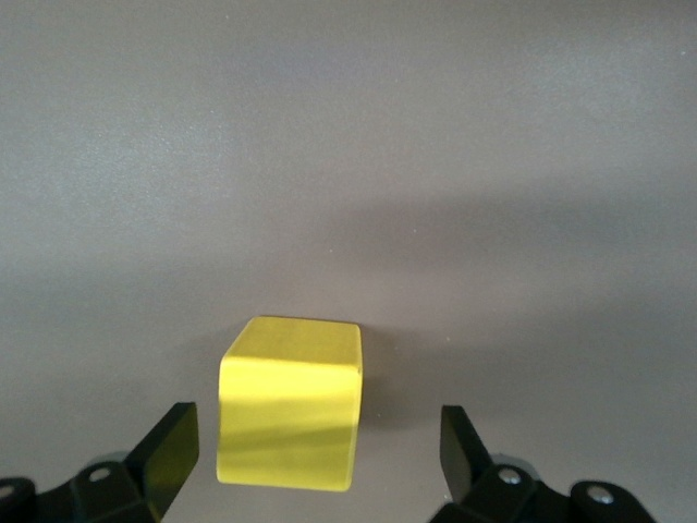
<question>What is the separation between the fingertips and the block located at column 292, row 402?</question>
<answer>About 0.023m straight-line.</answer>
